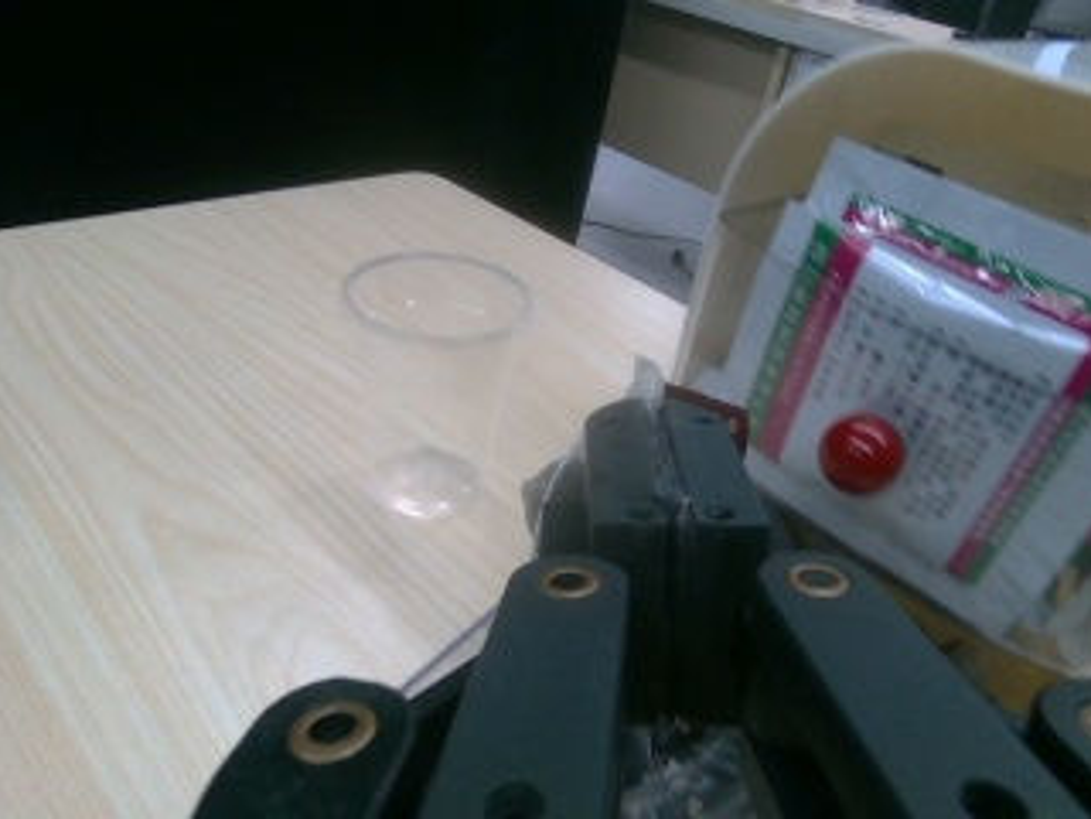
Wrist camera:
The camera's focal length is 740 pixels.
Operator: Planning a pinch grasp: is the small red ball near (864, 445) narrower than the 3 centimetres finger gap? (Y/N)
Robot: Y
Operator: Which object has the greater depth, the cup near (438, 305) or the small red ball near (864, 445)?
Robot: the cup
